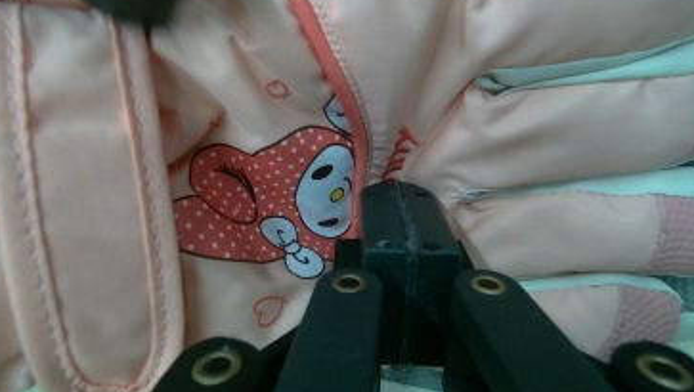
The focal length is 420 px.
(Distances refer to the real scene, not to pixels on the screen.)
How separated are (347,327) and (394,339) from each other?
0.94 inches

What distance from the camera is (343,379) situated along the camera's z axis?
5.0 cm

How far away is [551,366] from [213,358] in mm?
44

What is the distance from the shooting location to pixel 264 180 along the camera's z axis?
128 mm

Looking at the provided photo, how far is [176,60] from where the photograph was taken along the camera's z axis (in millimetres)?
122

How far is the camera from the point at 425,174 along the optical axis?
0.133 metres

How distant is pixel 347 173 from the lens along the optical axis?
5.13 inches

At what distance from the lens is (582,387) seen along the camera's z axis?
4.8 cm

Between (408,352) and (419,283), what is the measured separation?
14 mm

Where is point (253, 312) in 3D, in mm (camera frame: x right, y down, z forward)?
(-28, 35, 125)

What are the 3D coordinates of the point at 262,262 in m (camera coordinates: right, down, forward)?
(-0.027, 0.021, 0.132)

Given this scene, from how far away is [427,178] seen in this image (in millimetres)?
133

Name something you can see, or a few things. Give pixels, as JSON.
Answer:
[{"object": "glove", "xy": [232, 100]}]

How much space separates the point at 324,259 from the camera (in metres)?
0.135

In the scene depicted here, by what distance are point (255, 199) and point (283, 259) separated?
0.022 metres
